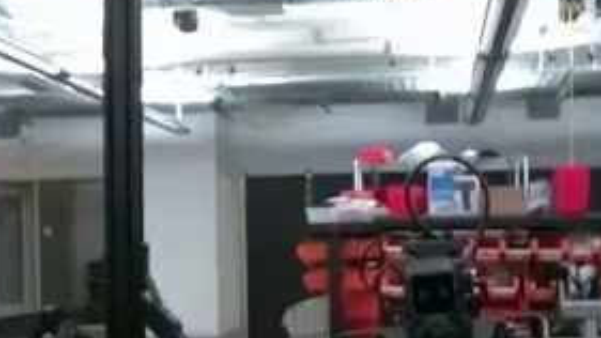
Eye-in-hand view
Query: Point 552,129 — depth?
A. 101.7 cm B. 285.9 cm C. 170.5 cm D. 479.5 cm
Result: D. 479.5 cm
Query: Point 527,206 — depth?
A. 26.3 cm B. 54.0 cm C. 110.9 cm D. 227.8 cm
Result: D. 227.8 cm
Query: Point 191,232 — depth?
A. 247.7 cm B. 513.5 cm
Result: B. 513.5 cm
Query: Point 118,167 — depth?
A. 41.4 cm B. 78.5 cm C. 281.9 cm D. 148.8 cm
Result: B. 78.5 cm
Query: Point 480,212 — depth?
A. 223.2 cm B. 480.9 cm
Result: A. 223.2 cm
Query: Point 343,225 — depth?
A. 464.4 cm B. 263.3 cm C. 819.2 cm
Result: B. 263.3 cm
